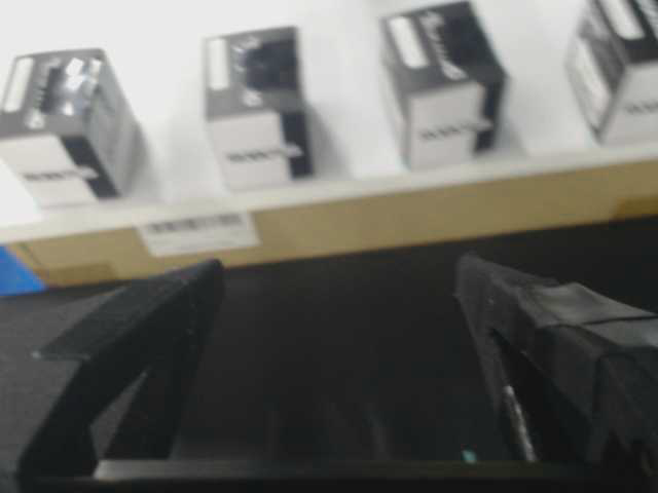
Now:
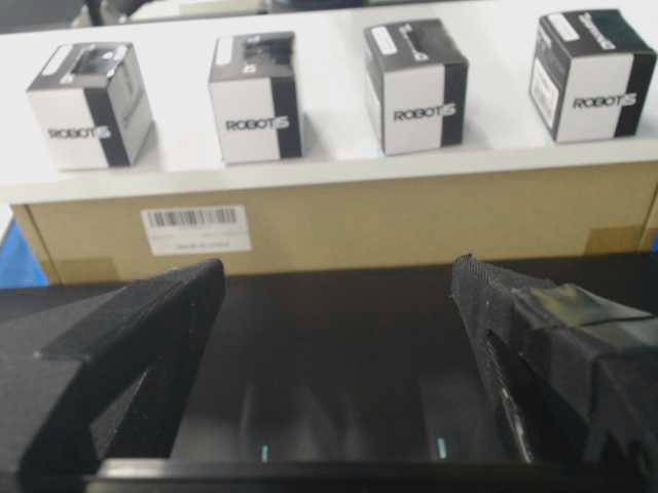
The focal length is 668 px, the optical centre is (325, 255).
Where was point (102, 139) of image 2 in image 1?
[86, 179]
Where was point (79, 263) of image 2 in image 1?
[75, 269]
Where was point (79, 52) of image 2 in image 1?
[42, 73]
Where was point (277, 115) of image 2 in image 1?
[285, 145]
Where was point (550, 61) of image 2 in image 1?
[598, 53]
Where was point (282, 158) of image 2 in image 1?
[292, 180]
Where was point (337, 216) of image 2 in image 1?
[352, 212]
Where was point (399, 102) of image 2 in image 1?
[426, 122]
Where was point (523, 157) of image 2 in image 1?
[562, 161]
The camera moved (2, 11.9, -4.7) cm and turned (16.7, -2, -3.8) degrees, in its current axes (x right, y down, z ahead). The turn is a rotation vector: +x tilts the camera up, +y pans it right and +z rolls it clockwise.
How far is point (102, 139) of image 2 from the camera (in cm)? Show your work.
Same point in image 1: (86, 179)
Lens distortion: small
With the camera's turn undone = (86, 179) rotated by (-16.7, 2, 3.8) degrees = (110, 360)
Disparity in y = 360 − 139 = 221 px
Pixels from centre = 360 − 255 = 105 px
Depth = (focal length × move down − pixels from centre × move ahead) / disparity = (668 × 11.9 − 105 × (-4.7)) / 221 = (7949.2 − (-493.5)) / 221 = 8442.7 / 221 = 38.2 cm
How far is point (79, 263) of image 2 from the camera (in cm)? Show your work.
Same point in image 1: (75, 269)
Lens distortion: small
With the camera's turn undone = (75, 269) rotated by (-16.7, 2, 3.8) degrees = (83, 452)
Disparity in y = 452 − 263 = 189 px
Pixels from centre = 452 − 255 = 197 px
Depth = (focal length × move down − pixels from centre × move ahead) / disparity = (668 × 11.9 − 197 × (-4.7)) / 189 = (7949.2 − (-925.9)) / 189 = 8875.1 / 189 = 47.0 cm
